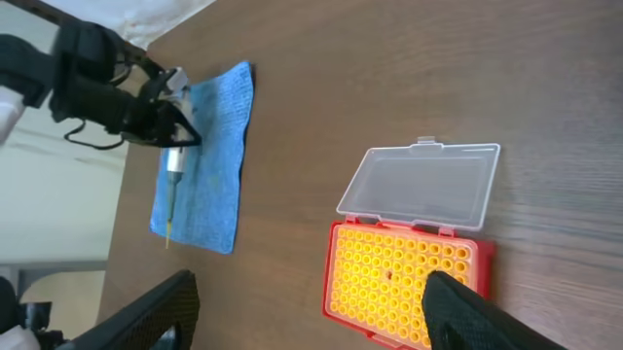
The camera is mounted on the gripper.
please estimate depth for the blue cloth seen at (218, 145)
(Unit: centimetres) Approximately 54.2 centimetres
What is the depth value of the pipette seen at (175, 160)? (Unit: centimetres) Approximately 56.4 centimetres
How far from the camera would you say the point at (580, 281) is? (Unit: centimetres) Approximately 21.5 centimetres
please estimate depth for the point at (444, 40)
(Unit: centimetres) Approximately 30.6 centimetres
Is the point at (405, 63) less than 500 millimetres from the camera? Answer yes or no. Yes
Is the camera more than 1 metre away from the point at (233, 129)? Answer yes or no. No
